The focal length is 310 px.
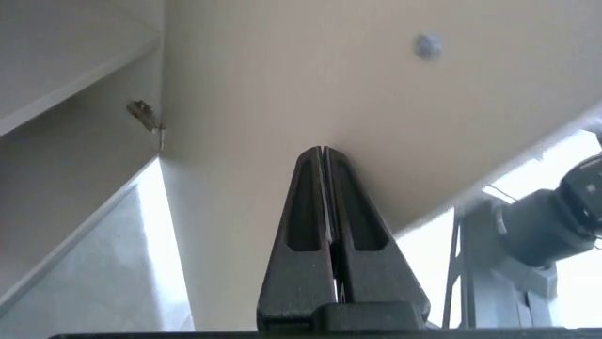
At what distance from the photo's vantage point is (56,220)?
486 millimetres

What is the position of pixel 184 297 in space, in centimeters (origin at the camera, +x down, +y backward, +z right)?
(27.1, -66.9, -25.2)

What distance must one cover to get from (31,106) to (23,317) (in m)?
0.455

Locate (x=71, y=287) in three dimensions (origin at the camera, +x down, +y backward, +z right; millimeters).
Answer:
(217, -579, -435)

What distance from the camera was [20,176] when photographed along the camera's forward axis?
487mm

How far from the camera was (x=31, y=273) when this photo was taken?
0.447m

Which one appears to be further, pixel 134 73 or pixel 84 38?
pixel 134 73

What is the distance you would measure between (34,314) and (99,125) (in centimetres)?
35.5

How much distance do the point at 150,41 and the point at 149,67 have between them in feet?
0.264

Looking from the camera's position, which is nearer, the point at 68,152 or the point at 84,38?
the point at 84,38

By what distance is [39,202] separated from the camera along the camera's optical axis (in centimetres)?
48.4

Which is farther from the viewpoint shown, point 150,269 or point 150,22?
point 150,269

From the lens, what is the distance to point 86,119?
1.908ft

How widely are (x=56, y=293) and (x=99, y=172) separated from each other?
242 mm

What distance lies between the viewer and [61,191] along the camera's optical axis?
19.99 inches

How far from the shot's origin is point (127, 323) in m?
0.582

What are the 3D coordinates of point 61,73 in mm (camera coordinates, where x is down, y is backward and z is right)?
(-103, -317, -248)

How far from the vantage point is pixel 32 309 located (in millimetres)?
540

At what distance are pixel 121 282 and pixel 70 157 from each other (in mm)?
265

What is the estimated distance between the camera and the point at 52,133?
0.540m
